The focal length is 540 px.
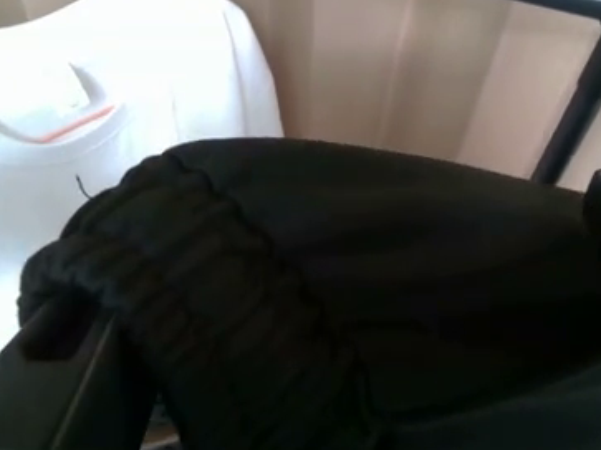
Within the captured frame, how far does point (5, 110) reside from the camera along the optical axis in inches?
19.02

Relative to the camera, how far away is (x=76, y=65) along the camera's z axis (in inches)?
20.41

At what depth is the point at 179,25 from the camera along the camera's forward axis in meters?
0.58

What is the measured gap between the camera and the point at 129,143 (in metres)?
0.61

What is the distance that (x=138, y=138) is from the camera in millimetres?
613
